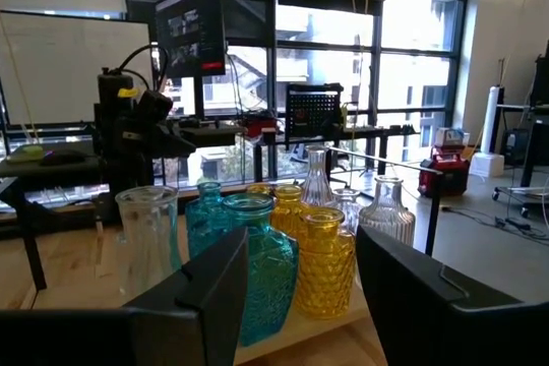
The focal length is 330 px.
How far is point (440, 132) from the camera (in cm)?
415.7
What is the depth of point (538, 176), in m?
3.631
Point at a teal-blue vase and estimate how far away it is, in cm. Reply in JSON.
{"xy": [249, 206], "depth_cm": 27.1}
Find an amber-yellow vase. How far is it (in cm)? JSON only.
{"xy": [325, 265], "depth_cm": 30.6}
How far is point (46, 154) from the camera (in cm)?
108.1
